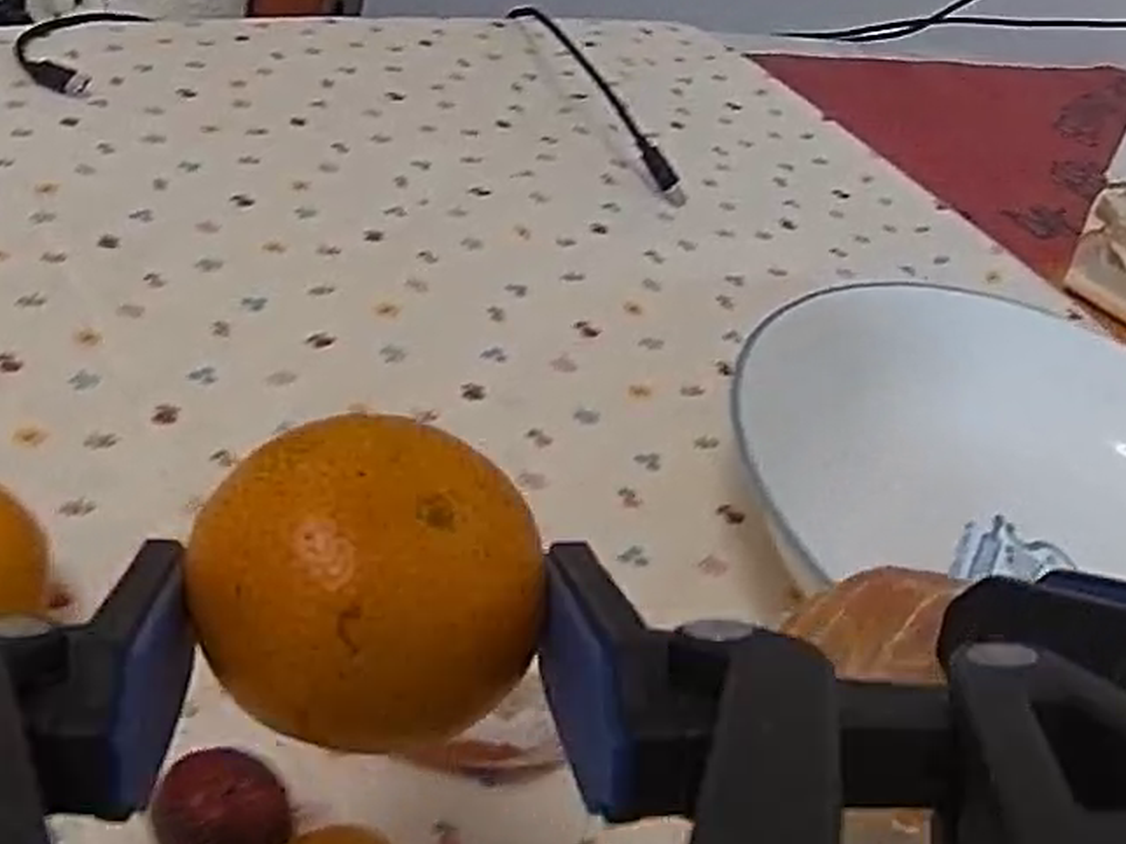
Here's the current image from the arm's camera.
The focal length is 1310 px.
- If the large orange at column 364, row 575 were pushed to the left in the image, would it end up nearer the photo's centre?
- No.
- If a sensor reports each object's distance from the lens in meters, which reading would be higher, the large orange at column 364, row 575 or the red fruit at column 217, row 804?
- The red fruit.
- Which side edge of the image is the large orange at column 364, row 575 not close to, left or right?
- Right.
